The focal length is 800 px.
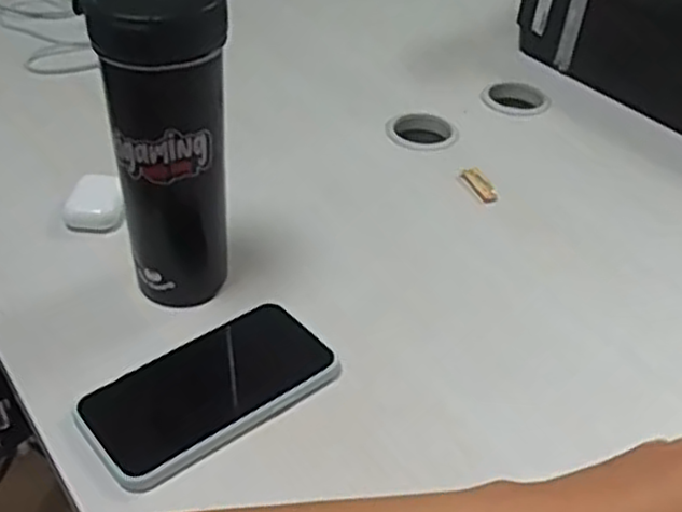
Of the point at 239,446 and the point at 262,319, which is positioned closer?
the point at 239,446

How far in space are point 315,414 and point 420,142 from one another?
0.35 metres

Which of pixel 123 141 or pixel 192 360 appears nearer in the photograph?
pixel 123 141

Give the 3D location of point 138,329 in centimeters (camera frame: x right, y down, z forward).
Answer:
(-14.5, 5.2, 56.2)

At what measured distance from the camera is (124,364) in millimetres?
513

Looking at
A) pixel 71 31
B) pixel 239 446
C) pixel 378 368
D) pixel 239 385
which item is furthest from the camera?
pixel 71 31

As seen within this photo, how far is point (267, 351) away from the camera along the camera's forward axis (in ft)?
2.02

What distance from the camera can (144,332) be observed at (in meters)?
0.56

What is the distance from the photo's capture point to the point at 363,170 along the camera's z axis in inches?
28.26

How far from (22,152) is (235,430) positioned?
0.59 metres

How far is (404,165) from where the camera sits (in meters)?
0.73

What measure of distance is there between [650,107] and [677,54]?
0.178ft

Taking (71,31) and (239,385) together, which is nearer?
(239,385)

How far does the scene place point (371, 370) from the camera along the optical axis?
54.7 centimetres

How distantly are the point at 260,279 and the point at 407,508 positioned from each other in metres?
0.25

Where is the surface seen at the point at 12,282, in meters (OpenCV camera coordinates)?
(-0.270, 0.022, 0.640)

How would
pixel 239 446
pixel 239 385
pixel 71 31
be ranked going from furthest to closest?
pixel 71 31 > pixel 239 385 > pixel 239 446

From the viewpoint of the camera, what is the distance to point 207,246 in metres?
0.56

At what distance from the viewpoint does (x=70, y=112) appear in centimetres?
87.1

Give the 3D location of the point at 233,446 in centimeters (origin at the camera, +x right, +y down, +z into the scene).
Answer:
(-6.7, 11.7, 48.4)

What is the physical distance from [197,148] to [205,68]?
50 mm

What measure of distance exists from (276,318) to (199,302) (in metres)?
0.06

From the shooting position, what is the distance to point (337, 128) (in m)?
0.76
